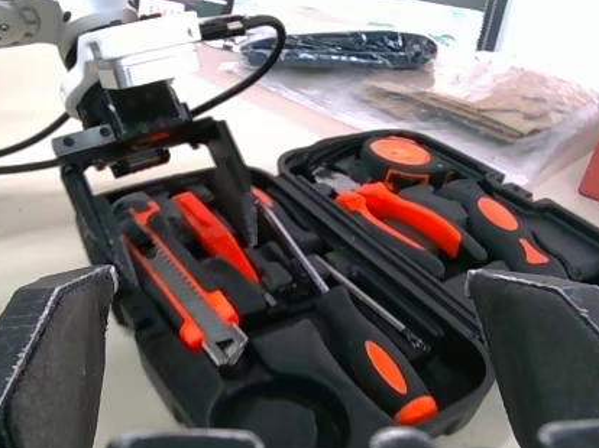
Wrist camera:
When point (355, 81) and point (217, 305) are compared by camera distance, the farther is point (355, 81).
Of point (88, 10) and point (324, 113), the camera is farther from point (324, 113).
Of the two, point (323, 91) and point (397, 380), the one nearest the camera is point (397, 380).
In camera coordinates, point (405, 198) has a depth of 396 mm.
